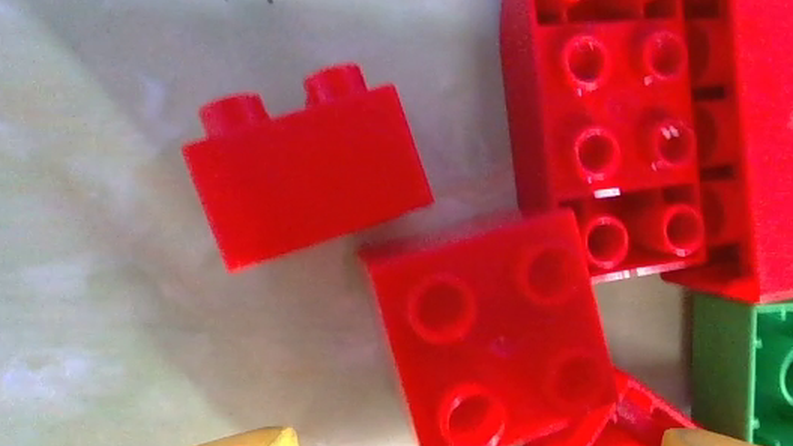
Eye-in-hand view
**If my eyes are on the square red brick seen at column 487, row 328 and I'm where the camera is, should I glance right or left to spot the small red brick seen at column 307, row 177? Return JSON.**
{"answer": "left"}

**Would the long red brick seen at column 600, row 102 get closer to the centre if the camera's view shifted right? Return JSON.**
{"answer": "yes"}

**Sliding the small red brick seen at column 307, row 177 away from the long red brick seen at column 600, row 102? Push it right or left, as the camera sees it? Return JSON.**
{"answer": "left"}

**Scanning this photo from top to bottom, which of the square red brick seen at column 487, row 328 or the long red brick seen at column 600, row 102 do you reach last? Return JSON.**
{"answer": "the square red brick"}

